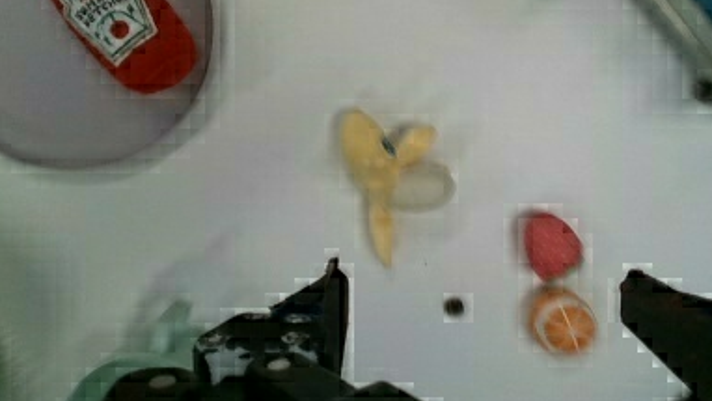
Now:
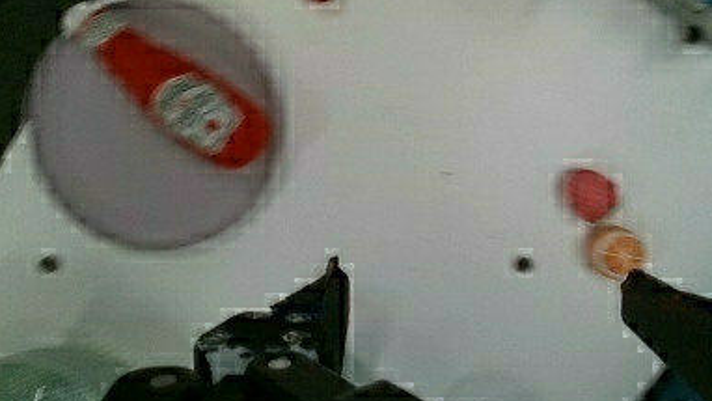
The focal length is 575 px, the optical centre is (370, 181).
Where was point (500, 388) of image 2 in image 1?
out of view
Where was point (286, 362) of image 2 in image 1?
on the gripper
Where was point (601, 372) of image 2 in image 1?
out of view
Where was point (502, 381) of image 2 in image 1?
out of view
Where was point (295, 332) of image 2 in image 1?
on the gripper
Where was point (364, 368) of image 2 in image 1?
out of view
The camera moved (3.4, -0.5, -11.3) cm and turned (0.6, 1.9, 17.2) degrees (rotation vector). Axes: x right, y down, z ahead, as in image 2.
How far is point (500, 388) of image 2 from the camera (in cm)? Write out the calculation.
Match in image 1: out of view, so can't triangulate
Depth by eye ≈ 57.0 cm
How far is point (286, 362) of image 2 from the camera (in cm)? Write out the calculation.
Match in image 1: it moves with the camera, so can't triangulate
Depth by eye ≈ 10.1 cm
